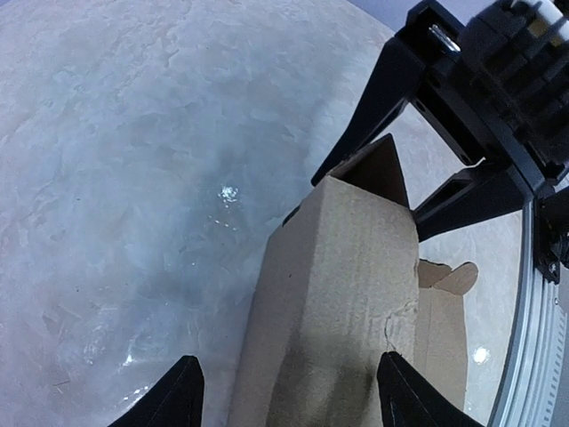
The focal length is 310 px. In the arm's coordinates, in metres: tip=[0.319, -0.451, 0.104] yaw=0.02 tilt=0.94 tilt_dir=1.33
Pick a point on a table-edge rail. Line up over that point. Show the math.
Table-edge rail: at (524, 338)
Where the gripper would land: (286, 369)
Offset right in the image ~ 0.319 m
Offset up in the image ~ -0.014 m (measured in the arm's xy plane; from this camera angle, the point appears above the landing spot)
Image right, in the arm's axes = (cos(yaw), sin(yaw)) = (cos(0.02), sin(0.02)) = (1.000, 0.020)
Image up, in the arm's axes = (-sin(yaw), cos(yaw)) = (-0.020, 1.000)
Move = offset right * image right + offset up * image up = 0.319 * (1.000, 0.020) + (-0.014) * (-0.020, 1.000) = (0.319, -0.008) m
Target = tip + move = (0.319, -0.451) + (0.319, -0.008) = (0.638, -0.459) m
Length of the move = sqrt(0.319**2 + (-0.008)**2) = 0.319 m
Lined up before moving (within 0.02 m)? 0.319 >= 0.02, so no
